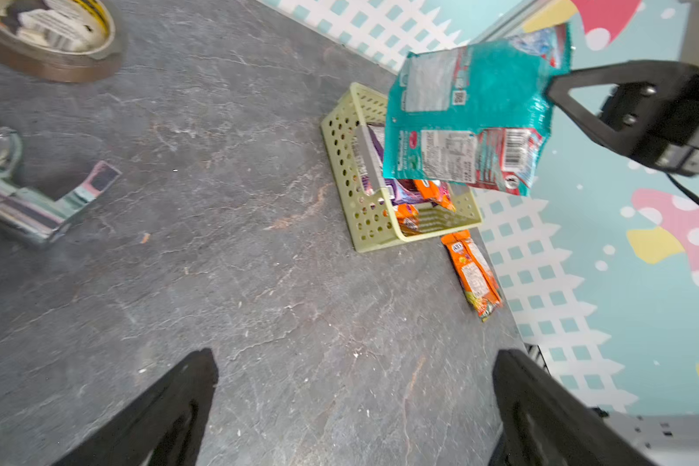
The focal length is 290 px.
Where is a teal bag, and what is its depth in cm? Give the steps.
Position in the image: (469, 111)
Opposite edges: (390, 89), (551, 111)
Apparent span = sqrt((551 - 390)^2 + (111 - 89)^2) = 162 px
Real span: about 15.4 cm
Distance = focal length * real span / apparent span = 290 * 15.4 / 162 = 27.6 cm
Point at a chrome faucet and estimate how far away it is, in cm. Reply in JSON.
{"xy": [37, 217], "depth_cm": 17.6}
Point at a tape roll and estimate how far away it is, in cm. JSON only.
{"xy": [40, 57], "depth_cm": 21.1}
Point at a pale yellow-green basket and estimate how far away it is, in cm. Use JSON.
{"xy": [376, 232], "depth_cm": 36.8}
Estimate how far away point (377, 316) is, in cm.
38.5
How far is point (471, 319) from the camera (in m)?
0.557
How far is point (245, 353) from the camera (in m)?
0.255
